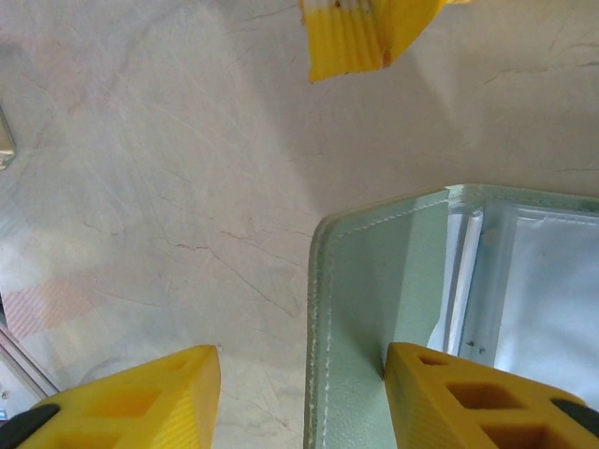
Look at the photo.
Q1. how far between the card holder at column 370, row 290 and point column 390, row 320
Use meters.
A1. 0.015

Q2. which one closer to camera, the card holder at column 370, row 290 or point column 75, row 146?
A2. card holder at column 370, row 290

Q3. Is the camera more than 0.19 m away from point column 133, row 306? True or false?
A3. true

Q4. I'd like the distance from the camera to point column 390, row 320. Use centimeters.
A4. 9.5

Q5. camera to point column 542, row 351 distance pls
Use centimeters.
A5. 10.7

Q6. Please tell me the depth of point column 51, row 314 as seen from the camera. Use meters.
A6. 0.360

